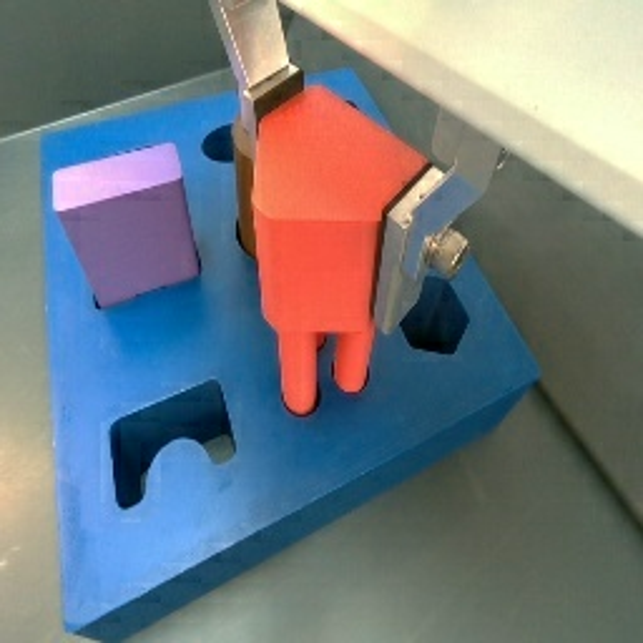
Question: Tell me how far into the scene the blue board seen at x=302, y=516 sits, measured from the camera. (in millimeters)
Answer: about 173 millimetres

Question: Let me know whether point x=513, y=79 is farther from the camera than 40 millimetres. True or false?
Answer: true

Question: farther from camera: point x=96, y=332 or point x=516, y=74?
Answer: point x=96, y=332

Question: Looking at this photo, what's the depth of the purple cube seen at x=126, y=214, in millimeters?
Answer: about 173 millimetres

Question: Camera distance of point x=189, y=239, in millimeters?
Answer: about 197 millimetres

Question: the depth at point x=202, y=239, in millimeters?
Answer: about 227 millimetres

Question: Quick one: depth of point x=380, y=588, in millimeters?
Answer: about 199 millimetres

